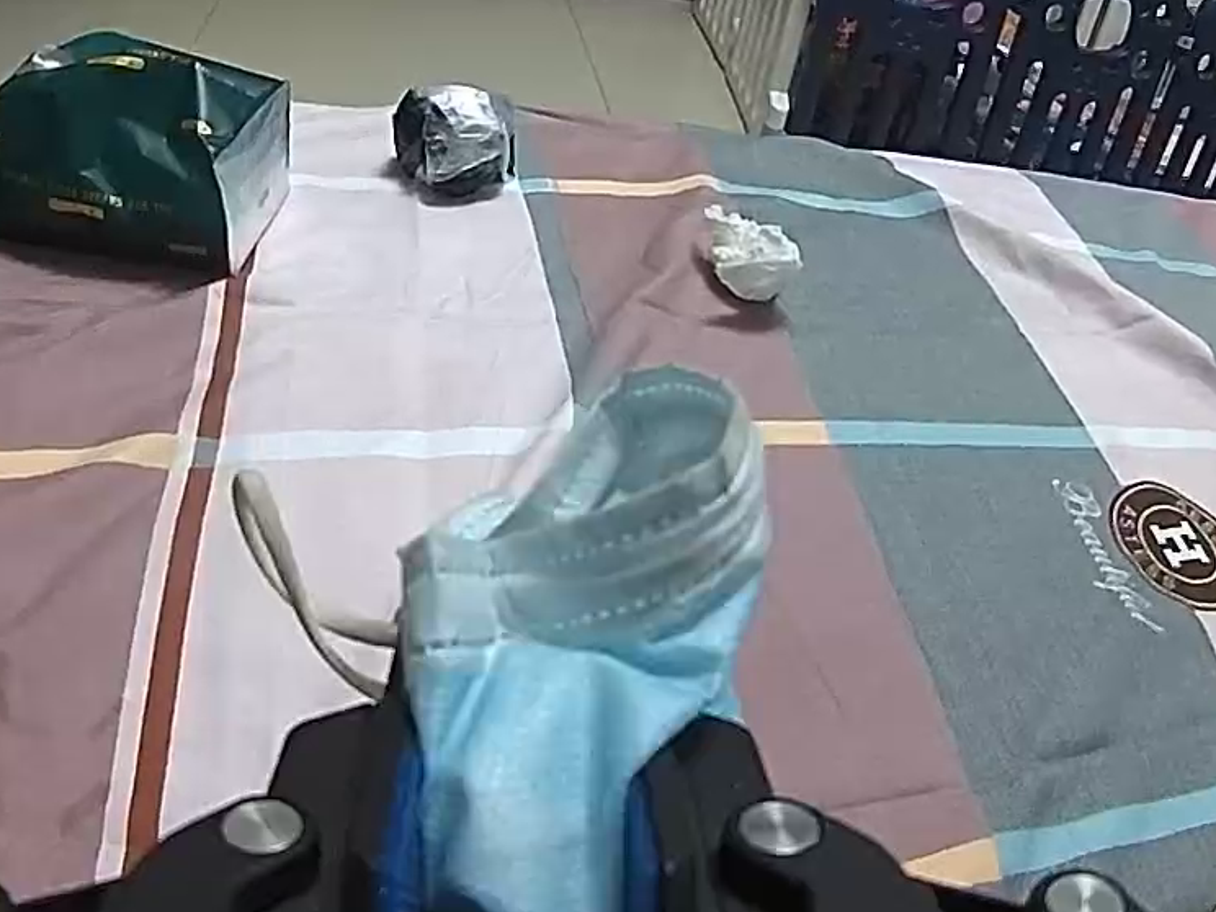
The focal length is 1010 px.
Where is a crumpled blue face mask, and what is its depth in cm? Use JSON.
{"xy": [577, 630], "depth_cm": 10.0}
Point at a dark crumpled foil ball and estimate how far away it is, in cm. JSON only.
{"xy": [450, 139], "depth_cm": 53.0}
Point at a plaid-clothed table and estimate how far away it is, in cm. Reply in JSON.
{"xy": [33, 579], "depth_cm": 32.1}
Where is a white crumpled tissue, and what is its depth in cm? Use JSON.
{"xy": [749, 259], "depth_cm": 48.5}
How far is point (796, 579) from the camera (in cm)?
36.5
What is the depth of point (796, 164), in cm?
63.4
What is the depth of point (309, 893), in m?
0.071
